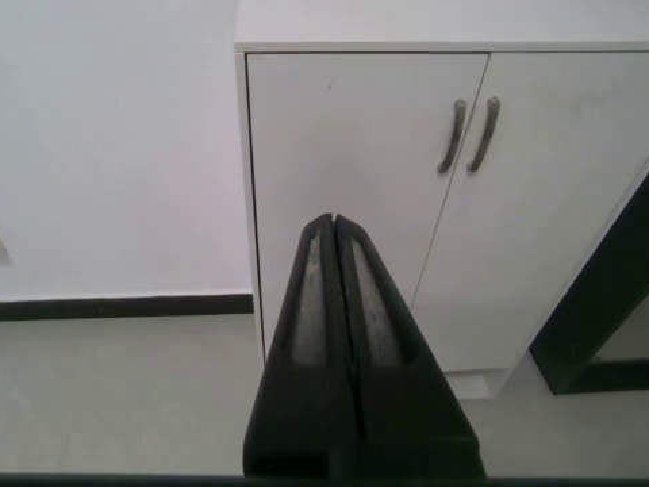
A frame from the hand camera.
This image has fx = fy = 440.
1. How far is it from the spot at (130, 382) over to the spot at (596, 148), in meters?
0.971 m or so.
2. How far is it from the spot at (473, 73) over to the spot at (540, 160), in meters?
0.159 m or so.
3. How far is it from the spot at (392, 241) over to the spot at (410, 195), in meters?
0.080 m or so.
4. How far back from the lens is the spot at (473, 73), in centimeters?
Its depth is about 46.4 cm.
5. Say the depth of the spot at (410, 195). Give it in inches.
The spot at (410, 195) sits about 22.3 in away.
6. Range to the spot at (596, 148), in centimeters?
About 55.2 cm.
